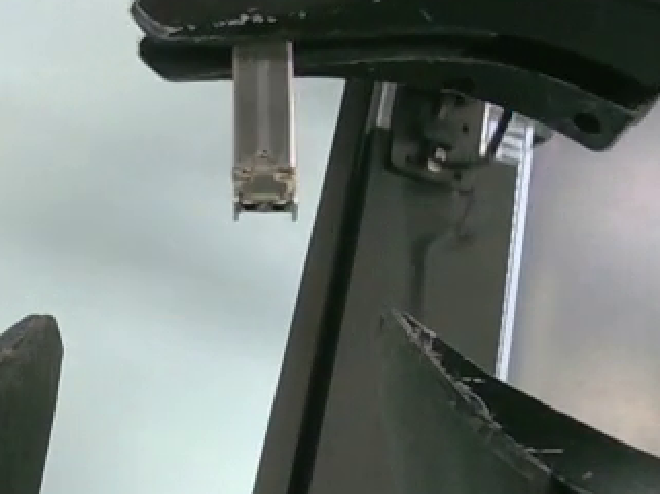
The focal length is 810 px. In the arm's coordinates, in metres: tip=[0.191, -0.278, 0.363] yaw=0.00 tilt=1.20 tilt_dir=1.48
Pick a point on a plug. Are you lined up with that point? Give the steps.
Plug: at (264, 122)
Where the gripper would land, going straight down: (90, 445)
Offset right in the image ≈ 0.014 m
Offset up in the image ≈ 0.053 m
Image right, in the arm's axes = (cos(yaw), sin(yaw)) = (cos(0.00), sin(0.00)) = (1.000, 0.000)
Image up, in the arm's axes = (-sin(yaw), cos(yaw)) = (0.000, 1.000)
Move = offset right × image right + offset up × image up = 0.014 × (1.000, 0.000) + 0.053 × (0.000, 1.000) = (0.014, 0.053) m
New position = tip + move = (0.191, -0.278) + (0.014, 0.053) = (0.205, -0.225) m
Length of the move = √(0.014² + 0.053²) = 0.055 m
Lined up (within 0.02 m)? 0.055 ≥ 0.02, so no
